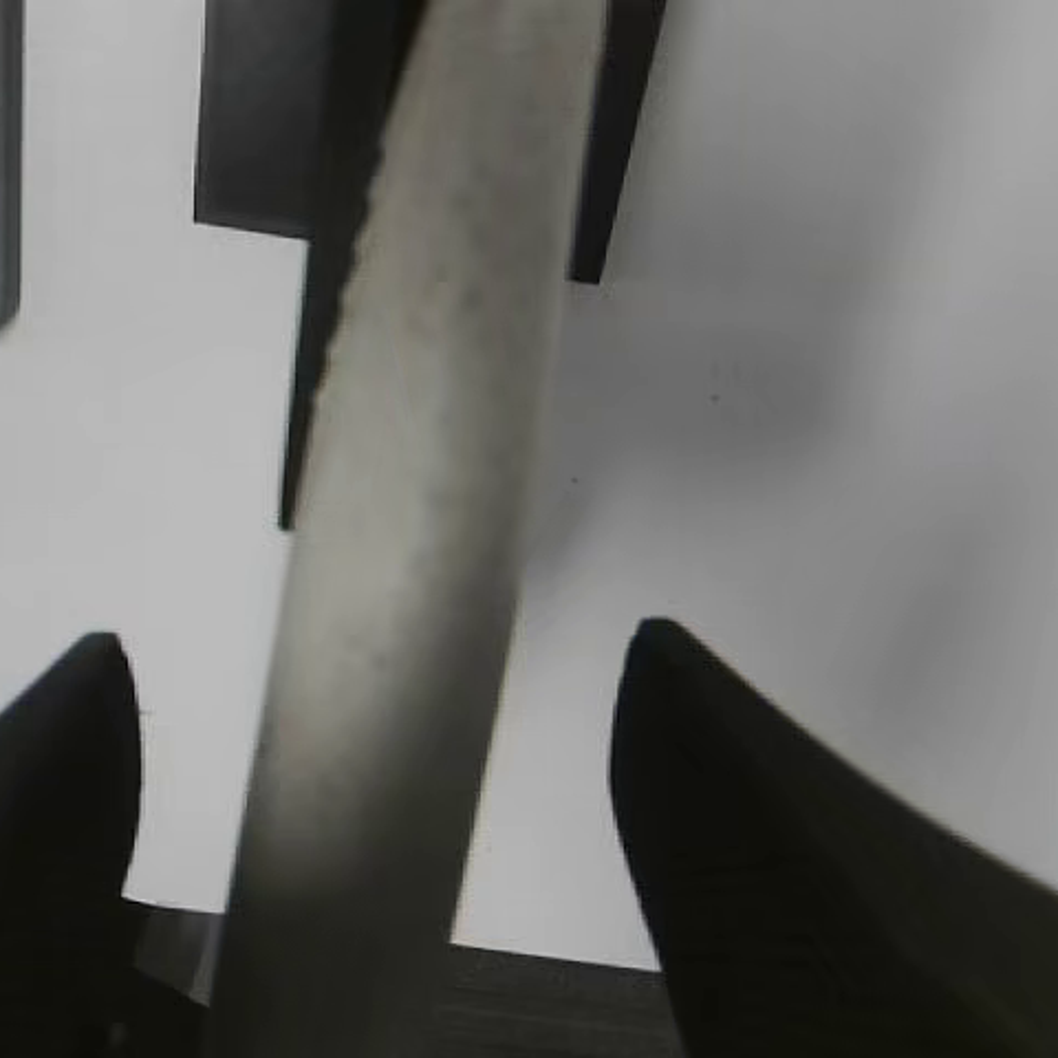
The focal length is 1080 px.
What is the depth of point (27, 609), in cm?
24.9
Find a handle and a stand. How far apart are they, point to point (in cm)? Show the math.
Handle: at (428, 400), depth ~ 7.5 cm
Stand: at (261, 111), depth ~ 19.2 cm
Offset in the image plane ~ 6.6 cm
Depth offset = 19.2 - 7.5 = 11.7 cm
Straight-line distance = sqrt(offset in the image plane**2 + depth offset**2) = sqrt(6.6**2 + 11.7**2) = 13.4 cm
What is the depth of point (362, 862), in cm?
8.5
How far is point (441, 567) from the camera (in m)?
0.078
